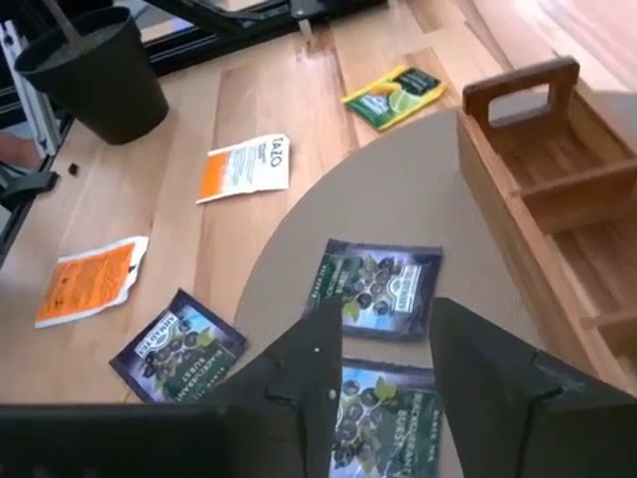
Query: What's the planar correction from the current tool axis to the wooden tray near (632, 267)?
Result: 13.8 cm right and 3.7 cm down.
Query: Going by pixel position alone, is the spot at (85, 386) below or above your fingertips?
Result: Below.
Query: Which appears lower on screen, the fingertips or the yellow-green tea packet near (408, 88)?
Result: The fingertips.
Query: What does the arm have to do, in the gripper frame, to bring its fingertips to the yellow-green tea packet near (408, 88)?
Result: 3.9 cm right, 4.8 cm up and 30.8 cm forward.
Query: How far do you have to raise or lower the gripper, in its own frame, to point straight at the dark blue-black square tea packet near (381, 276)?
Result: 5.8 cm down.
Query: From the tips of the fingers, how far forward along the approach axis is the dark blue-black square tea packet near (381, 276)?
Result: ~14.3 cm.
